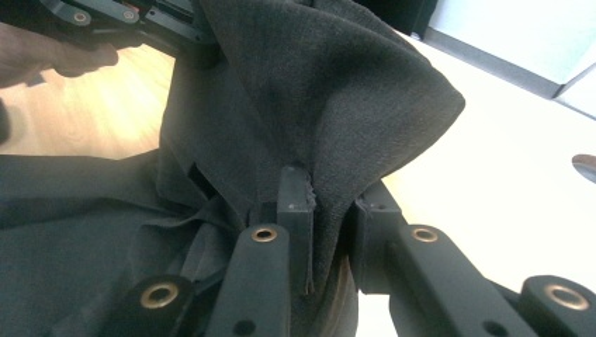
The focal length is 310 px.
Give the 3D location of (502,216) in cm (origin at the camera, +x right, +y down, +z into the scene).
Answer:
(18.6, 4.4, 27.5)

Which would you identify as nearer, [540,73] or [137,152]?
[137,152]

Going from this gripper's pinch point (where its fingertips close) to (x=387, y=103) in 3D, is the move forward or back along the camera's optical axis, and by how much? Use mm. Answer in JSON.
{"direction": "back", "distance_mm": 21}

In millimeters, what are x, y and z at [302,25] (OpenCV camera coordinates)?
(2, -45, 95)

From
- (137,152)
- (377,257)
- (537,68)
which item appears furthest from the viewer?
(537,68)

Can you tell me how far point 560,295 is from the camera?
5.5 centimetres

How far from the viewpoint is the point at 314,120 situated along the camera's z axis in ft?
0.36

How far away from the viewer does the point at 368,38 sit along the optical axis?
0.298 feet

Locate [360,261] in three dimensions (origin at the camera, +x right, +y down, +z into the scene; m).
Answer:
(0.017, 0.025, 0.080)

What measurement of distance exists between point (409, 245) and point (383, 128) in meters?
0.04

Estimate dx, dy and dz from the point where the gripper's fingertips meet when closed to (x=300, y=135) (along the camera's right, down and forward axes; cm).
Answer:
(-0.8, -1.9, 0.4)

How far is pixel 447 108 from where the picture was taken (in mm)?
89

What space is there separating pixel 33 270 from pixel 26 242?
0.090 feet

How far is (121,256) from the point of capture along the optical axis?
0.23 m

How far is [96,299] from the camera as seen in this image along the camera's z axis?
210 mm

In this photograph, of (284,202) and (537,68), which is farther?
(537,68)

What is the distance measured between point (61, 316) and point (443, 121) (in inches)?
10.30

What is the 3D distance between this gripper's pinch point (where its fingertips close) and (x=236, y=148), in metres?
0.07

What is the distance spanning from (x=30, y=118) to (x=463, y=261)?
469 millimetres

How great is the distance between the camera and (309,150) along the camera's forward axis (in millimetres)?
113

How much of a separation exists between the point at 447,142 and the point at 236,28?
0.965ft

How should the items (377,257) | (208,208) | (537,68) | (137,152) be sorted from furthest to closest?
(537,68) > (137,152) > (208,208) > (377,257)

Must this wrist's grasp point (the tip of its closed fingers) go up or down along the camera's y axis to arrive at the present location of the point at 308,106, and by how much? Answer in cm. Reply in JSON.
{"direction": "up", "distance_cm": 2.8}

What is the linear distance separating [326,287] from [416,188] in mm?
231

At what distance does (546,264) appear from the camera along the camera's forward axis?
24.6 cm

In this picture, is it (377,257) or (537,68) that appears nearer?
(377,257)

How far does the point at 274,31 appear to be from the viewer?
0.10 metres
